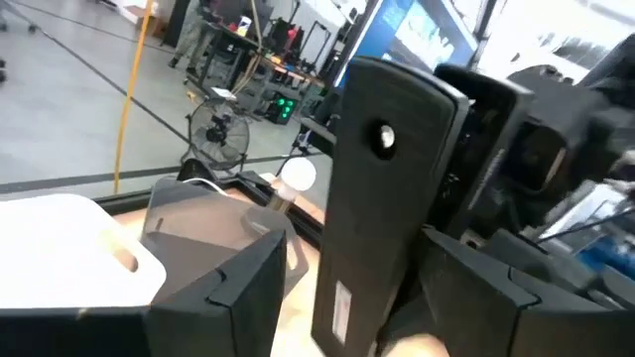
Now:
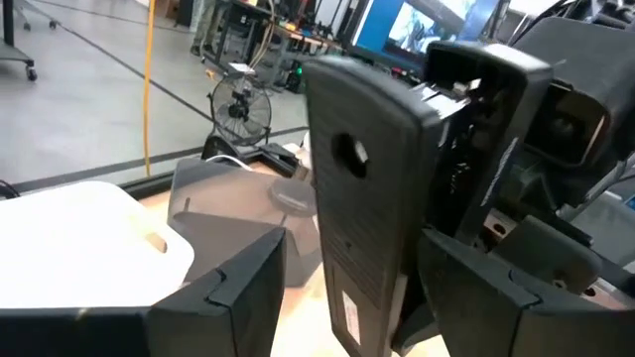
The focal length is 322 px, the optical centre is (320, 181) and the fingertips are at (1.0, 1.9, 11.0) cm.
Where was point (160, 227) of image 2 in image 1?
[132, 245]
